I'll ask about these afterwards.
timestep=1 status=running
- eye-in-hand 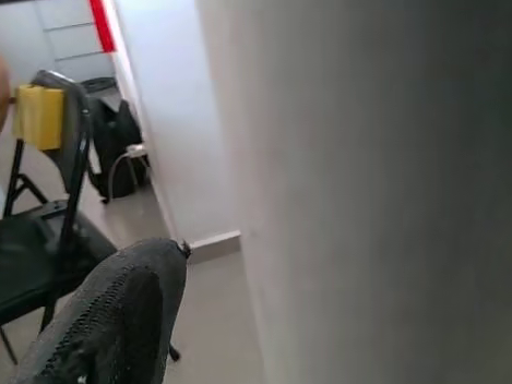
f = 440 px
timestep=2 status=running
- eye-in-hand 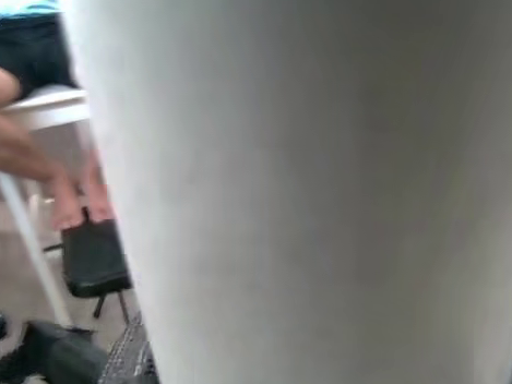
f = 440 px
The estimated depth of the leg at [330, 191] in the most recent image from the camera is 0.05 metres.
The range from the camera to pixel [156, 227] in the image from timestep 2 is 0.05 metres.
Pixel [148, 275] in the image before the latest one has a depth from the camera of 0.08 metres.
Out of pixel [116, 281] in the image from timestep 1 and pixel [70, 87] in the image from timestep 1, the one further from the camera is pixel [70, 87] in the image from timestep 1.
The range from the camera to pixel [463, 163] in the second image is 0.04 metres.
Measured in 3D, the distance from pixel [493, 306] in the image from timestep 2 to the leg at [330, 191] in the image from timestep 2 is 0.03 metres.
